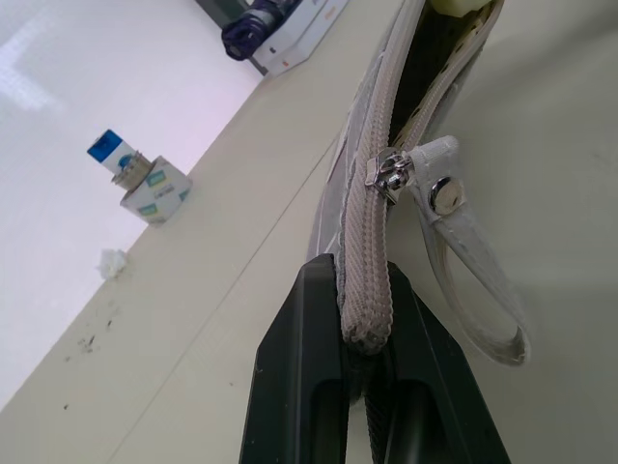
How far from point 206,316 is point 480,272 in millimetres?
238

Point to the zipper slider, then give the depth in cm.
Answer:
(388,176), 7.1 cm

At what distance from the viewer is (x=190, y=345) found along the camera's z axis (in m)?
0.271

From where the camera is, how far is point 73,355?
0.457 meters

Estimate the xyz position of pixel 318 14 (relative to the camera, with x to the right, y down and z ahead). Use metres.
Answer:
(0.013, -0.321, 0.554)

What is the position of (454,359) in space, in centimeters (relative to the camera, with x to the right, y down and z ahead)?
(2.4, 2.0, 6.2)

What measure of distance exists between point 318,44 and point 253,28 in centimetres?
9.5

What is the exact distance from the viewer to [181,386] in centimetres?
24.5

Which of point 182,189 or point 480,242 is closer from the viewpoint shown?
point 480,242

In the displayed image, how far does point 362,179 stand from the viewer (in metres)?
0.075

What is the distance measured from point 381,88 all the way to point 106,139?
506 millimetres

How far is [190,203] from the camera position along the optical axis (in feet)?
1.674

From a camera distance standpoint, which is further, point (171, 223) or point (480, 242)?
point (171, 223)

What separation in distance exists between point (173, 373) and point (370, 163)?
24.3cm

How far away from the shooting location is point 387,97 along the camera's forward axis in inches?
3.40

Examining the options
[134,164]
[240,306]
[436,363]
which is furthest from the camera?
[134,164]

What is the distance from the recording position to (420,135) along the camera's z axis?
0.096 metres

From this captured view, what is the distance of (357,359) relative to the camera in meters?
0.065
